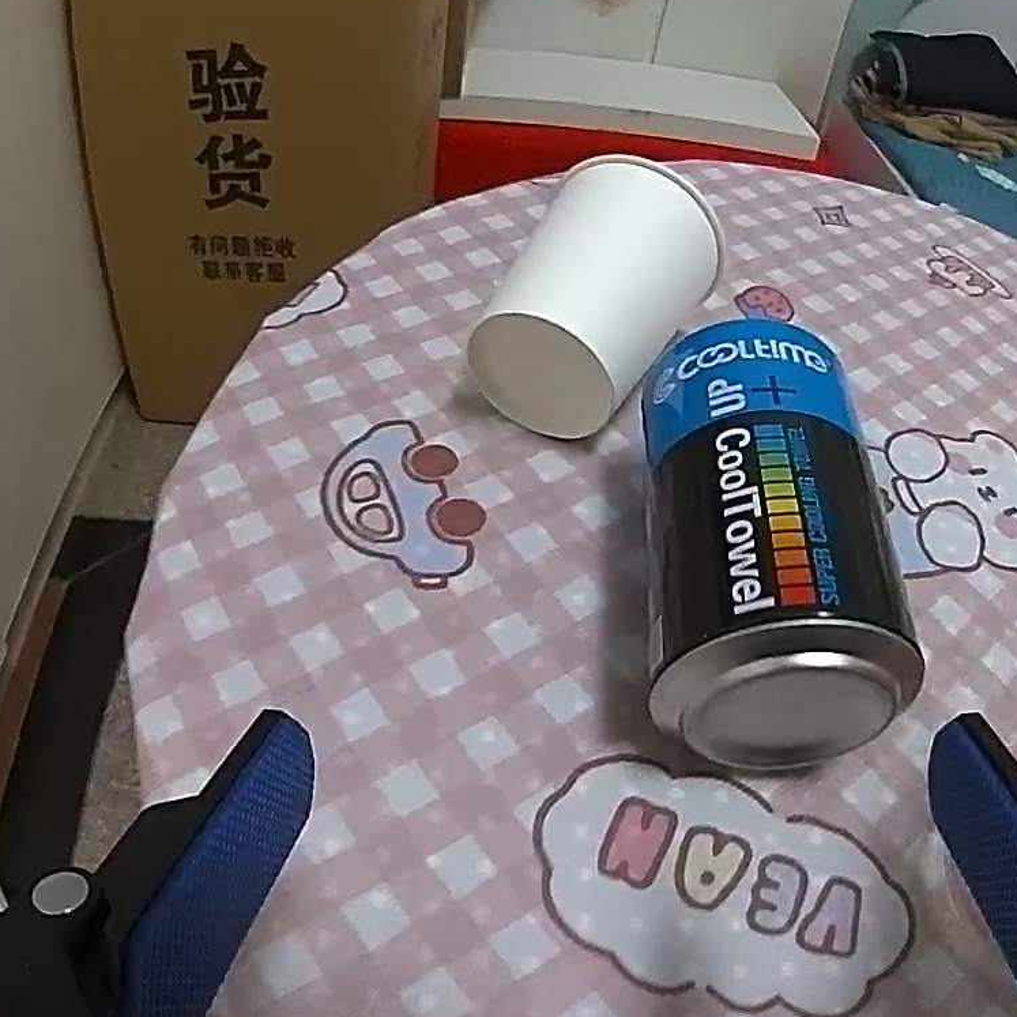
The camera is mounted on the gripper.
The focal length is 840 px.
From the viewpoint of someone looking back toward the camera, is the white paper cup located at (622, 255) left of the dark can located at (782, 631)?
No
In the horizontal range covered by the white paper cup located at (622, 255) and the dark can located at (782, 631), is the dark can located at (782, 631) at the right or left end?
Right
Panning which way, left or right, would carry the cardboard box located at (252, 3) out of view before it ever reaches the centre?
Right
